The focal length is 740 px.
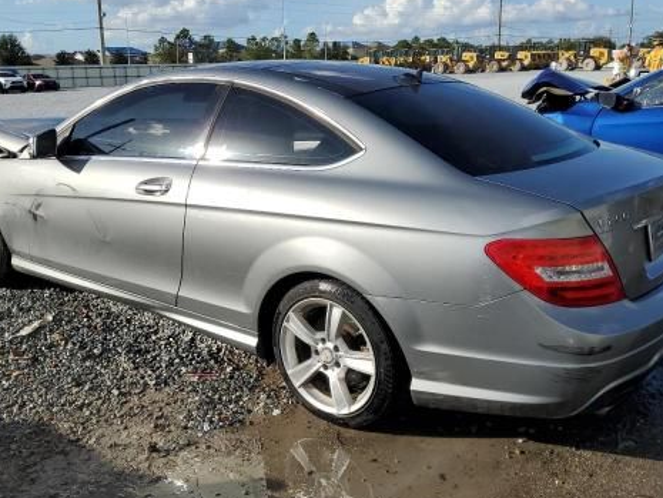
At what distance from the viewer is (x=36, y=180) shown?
4.31 metres

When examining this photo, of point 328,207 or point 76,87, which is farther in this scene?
point 76,87

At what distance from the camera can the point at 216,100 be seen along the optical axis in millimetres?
3683

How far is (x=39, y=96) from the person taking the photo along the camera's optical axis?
38323 mm

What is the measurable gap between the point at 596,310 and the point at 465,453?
0.85 meters

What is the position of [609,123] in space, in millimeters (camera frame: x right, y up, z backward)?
(2698, 1221, -7219)

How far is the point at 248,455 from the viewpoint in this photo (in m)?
3.10

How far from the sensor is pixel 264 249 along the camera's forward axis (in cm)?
322

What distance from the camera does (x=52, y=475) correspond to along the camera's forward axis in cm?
294

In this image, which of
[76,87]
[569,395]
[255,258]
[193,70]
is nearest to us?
[569,395]

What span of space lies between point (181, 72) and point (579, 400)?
8.46 ft

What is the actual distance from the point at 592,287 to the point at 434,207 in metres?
0.64

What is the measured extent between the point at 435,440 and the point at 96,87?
52.8 meters

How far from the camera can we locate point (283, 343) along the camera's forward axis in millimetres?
3343

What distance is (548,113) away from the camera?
7602 mm

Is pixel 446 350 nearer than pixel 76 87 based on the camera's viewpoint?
Yes

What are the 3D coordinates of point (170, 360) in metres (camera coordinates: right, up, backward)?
(-0.87, -0.60, -3.96)

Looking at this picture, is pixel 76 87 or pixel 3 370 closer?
pixel 3 370

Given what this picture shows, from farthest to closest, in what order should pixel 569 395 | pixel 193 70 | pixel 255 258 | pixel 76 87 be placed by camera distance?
pixel 76 87
pixel 193 70
pixel 255 258
pixel 569 395

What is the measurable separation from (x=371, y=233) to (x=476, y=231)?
0.42 meters

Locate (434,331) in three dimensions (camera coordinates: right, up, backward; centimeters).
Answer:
(39, -31, -283)

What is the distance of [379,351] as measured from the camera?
3.00 m

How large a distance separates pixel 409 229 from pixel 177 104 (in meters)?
1.66
